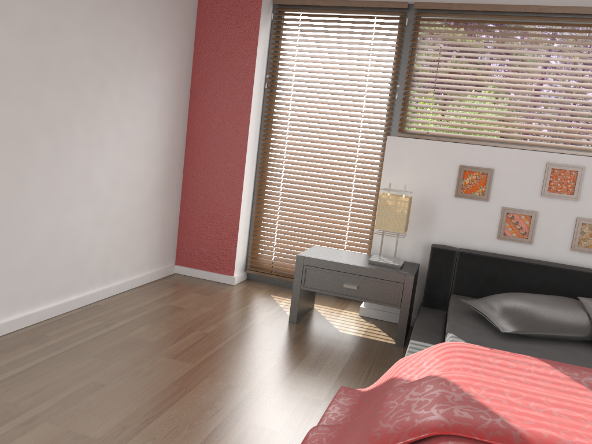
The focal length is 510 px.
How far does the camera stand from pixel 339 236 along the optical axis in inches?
147

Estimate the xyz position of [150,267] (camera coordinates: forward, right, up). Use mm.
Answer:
(3643, -1033, -327)

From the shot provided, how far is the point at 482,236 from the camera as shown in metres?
3.17

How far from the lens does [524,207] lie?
10.1 ft

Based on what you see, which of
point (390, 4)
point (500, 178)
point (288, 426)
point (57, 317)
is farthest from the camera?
point (390, 4)

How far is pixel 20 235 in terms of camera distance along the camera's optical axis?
2498 millimetres

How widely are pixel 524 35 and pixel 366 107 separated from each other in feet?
3.52

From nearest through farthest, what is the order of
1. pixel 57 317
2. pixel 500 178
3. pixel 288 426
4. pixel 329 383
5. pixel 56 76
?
1. pixel 288 426
2. pixel 329 383
3. pixel 56 76
4. pixel 57 317
5. pixel 500 178

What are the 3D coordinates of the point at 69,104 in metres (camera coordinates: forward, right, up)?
(2.67, -1.18, 0.61)

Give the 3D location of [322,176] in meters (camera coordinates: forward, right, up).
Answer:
(3.73, 0.20, 0.33)

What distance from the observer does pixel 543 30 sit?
3198mm

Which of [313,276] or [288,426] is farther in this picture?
[313,276]

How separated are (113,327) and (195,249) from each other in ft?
4.08

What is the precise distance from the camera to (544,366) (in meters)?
1.94

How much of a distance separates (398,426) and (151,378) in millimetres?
1165

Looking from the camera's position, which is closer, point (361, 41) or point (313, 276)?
point (313, 276)

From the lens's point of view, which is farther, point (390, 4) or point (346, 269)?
point (390, 4)

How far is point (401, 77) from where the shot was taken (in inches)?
139

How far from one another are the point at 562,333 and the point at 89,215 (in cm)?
254

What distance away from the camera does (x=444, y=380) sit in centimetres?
169

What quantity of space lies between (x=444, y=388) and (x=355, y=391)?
71 cm

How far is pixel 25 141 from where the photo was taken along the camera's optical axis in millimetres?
2437

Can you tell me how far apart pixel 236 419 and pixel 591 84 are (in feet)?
9.37
